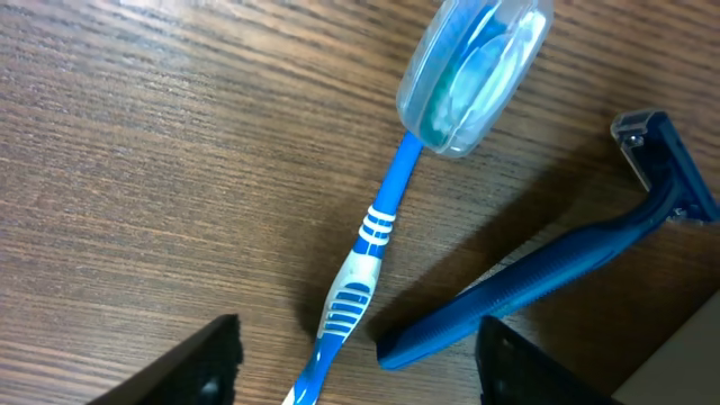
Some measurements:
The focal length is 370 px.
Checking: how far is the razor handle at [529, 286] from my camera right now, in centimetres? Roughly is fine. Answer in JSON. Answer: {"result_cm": 11}
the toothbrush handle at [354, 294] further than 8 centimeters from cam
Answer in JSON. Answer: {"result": true}
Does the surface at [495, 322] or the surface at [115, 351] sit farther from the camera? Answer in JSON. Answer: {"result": "surface at [115, 351]"}
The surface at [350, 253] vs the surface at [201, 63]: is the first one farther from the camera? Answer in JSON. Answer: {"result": true}
